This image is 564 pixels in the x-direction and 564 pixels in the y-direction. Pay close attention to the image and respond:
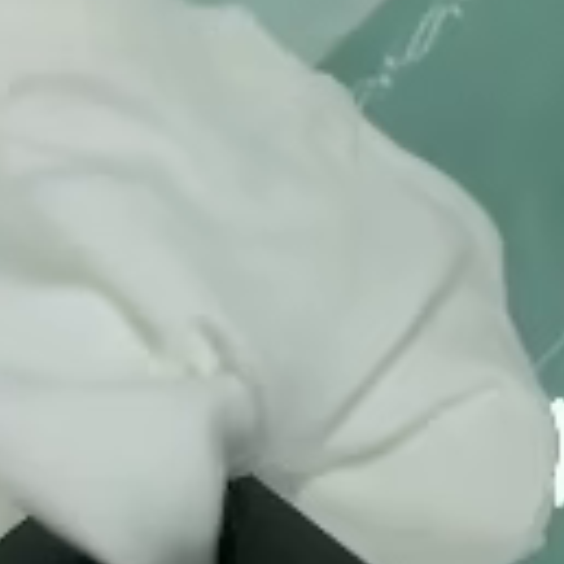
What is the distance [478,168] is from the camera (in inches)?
14.48

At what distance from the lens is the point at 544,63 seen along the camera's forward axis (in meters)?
0.375

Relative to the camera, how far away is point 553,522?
37.6 cm

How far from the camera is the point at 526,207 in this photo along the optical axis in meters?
0.373

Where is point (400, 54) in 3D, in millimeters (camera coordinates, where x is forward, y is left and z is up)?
(355, -38, 75)

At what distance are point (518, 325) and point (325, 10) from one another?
0.415 ft

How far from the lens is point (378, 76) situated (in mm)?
354

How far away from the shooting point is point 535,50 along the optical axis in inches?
14.68

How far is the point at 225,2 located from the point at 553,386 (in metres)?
0.174

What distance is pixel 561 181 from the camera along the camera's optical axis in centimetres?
37.8

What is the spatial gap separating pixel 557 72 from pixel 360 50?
7.4 centimetres

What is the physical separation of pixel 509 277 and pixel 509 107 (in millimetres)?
59

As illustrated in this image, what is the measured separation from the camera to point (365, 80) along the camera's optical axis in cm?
35.3

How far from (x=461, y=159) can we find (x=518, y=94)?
0.104 feet

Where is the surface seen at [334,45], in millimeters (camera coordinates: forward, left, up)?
(352, -17, 77)

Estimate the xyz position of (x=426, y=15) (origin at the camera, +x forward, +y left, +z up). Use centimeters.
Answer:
(35.7, -4.7, 8.8)

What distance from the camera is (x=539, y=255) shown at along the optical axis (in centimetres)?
37.4
